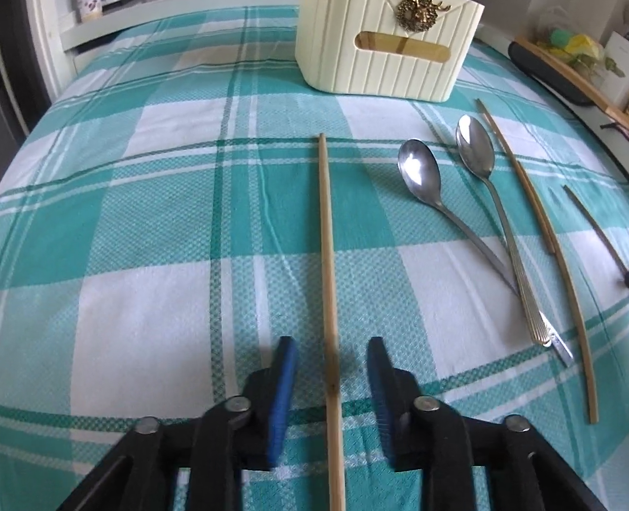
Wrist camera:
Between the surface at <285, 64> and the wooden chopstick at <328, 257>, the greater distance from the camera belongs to the surface at <285, 64>.
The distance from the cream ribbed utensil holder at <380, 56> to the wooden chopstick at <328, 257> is 20 cm.
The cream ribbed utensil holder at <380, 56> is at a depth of 23 cm.
